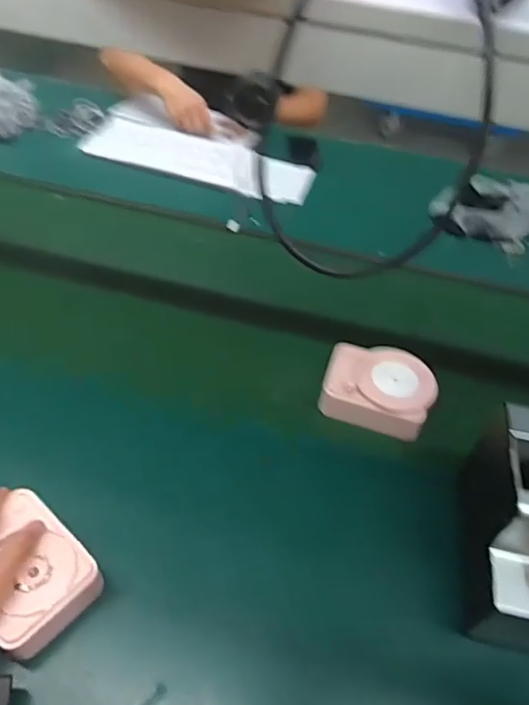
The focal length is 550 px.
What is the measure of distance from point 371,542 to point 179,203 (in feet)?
2.286

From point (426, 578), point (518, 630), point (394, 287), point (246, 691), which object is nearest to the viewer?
point (518, 630)

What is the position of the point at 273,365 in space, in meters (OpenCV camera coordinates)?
(0.012, 0.018, 0.724)

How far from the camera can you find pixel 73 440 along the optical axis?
746 millimetres

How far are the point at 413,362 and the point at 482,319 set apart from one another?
0.422 ft

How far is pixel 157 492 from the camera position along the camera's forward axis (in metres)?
0.759

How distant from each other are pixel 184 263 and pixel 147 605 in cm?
61.2

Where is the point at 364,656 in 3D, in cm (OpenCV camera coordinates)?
(12.0, 36.7, 65.8)

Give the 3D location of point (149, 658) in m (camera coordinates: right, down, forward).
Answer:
(-0.152, 0.405, 0.722)

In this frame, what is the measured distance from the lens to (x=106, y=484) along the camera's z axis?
75.3cm

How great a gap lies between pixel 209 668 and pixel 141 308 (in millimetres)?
489

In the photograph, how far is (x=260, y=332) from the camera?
73.1 centimetres

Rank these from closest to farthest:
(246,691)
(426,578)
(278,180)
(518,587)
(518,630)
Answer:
(518,587), (518,630), (426,578), (246,691), (278,180)

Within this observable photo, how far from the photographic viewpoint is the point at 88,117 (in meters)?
1.091

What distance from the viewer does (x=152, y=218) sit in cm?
104.5

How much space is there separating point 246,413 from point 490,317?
349 millimetres

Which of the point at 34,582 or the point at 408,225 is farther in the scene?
the point at 408,225

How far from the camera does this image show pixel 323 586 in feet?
2.280

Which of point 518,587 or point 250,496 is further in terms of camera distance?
point 250,496

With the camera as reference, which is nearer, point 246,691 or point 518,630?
point 518,630

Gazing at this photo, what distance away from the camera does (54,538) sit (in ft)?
1.672

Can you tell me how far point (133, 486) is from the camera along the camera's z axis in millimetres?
758

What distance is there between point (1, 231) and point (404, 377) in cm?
78.7
